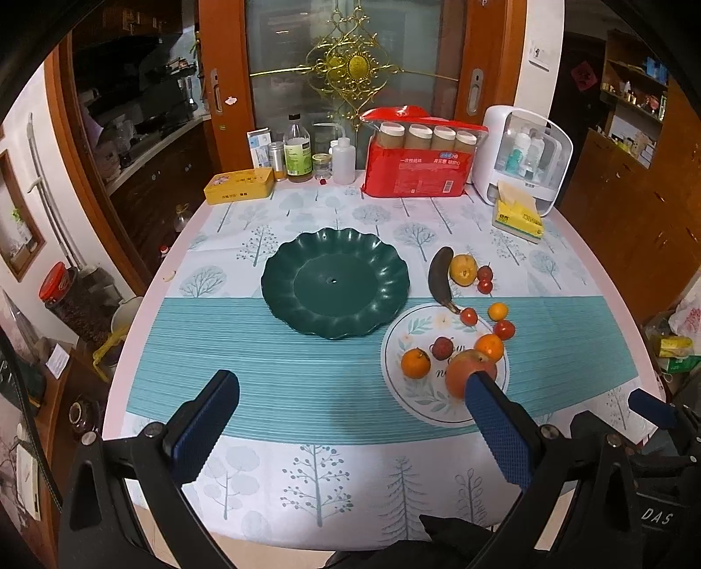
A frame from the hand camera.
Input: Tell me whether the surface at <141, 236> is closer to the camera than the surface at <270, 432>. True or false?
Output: False
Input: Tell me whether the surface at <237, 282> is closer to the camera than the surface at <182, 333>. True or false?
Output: False
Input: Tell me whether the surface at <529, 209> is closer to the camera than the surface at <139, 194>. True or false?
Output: True
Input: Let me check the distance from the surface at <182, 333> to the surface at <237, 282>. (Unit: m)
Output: 0.136 m
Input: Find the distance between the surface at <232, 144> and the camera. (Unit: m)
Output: 0.684 m
